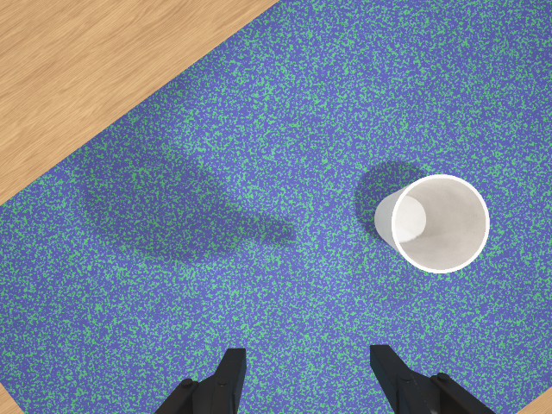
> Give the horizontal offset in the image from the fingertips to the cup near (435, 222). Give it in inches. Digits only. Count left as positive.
-6.0
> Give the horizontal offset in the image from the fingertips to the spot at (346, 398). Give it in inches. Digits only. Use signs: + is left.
-2.4
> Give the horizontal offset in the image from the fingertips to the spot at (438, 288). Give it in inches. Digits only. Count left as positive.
-6.5
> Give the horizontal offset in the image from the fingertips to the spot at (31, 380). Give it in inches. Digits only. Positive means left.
11.6
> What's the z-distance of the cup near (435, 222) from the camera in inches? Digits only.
13.1
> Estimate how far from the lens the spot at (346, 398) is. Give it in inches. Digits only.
13.9
